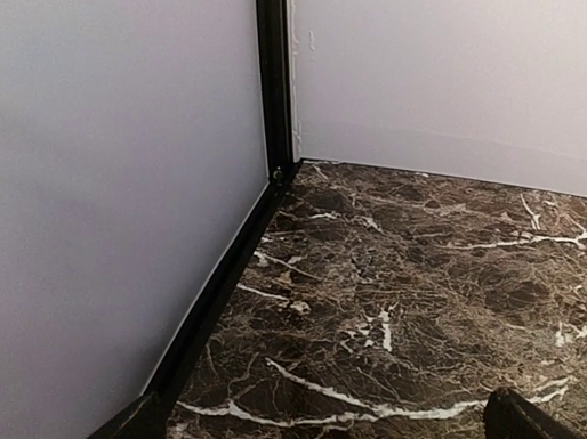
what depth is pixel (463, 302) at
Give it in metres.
about 0.304 metres
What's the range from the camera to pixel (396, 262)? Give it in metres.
about 0.349 metres
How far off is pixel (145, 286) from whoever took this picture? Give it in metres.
about 0.268 metres
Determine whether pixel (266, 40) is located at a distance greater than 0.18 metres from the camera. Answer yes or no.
yes
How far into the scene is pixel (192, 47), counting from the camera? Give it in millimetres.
about 312 millimetres
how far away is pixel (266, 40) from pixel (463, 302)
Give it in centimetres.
about 35.8 centimetres
